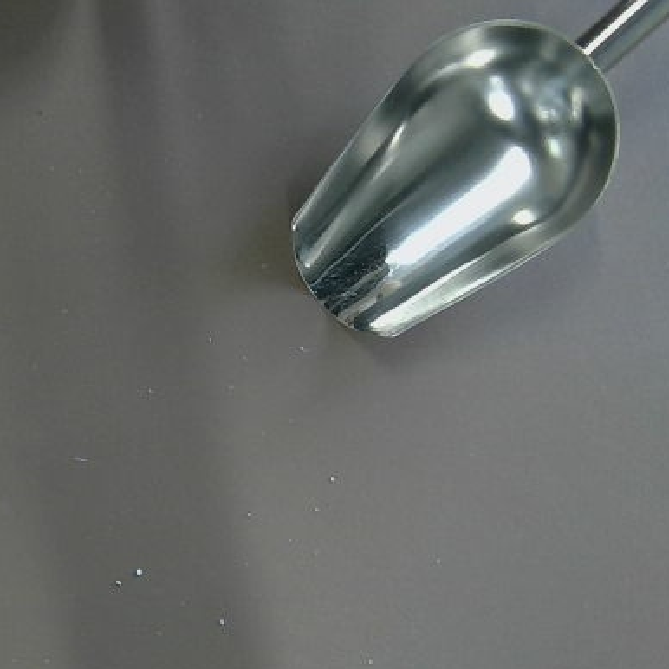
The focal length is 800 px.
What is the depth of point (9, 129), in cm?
38.6
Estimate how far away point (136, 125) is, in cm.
38.2
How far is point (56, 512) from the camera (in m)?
0.383
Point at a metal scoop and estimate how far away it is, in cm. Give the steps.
Location: (461, 170)
Edge pixels: (446, 35), (603, 192)
Apparent span = sqrt((603 - 446)**2 + (192 - 35)**2) = 222 px
Physical span ~ 9.1 cm
Depth = focal length * physical span / apparent span = 800 * 9.1 / 222 = 32.8 cm
